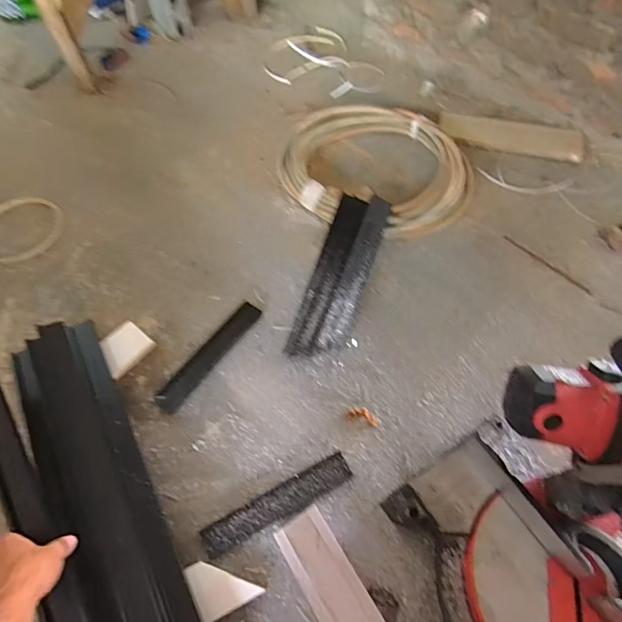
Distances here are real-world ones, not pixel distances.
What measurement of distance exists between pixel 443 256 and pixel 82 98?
1106 millimetres

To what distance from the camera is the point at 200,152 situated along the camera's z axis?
1095 mm

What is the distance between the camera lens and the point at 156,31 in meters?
1.380

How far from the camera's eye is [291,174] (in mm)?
1025

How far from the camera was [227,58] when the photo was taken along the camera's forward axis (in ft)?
4.287

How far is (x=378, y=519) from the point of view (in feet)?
2.153

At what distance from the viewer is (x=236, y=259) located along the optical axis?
932mm

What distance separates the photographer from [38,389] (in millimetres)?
725

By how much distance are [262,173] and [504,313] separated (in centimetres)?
65.6

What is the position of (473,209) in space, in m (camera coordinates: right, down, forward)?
(0.373, -0.233, 0.962)

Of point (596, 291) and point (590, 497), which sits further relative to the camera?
point (596, 291)

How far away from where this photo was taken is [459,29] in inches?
45.50

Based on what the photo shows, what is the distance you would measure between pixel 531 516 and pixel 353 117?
38.82 inches

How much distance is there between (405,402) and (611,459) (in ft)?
1.034

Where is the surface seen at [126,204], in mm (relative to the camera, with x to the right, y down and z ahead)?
(-438, -252, 994)

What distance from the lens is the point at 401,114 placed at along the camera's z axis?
1.092 m

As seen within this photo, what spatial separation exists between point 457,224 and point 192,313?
60.6cm

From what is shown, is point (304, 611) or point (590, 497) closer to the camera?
point (590, 497)

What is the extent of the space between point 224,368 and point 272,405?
115 millimetres

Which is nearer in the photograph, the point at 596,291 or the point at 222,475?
the point at 222,475

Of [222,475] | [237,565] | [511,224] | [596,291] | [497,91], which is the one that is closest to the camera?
[237,565]

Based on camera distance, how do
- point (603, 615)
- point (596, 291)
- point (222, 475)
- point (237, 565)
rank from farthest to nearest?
point (596, 291) → point (222, 475) → point (237, 565) → point (603, 615)

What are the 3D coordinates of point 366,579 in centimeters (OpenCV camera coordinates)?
(8.1, 38.9, 60.9)
